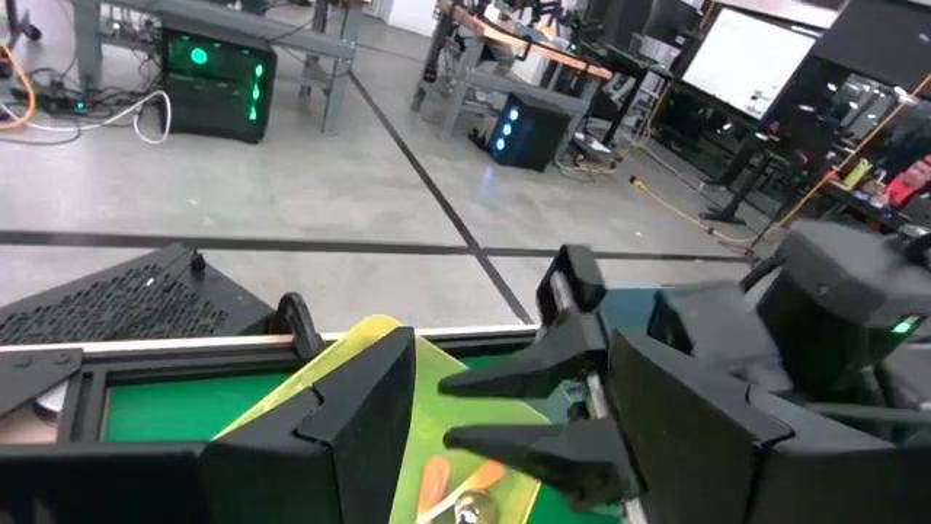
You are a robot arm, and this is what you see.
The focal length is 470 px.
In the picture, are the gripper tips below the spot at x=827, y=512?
No.
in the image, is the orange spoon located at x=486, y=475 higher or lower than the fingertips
Lower.
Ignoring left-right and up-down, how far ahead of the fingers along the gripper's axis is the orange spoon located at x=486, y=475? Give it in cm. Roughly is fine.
Approx. 21 cm.
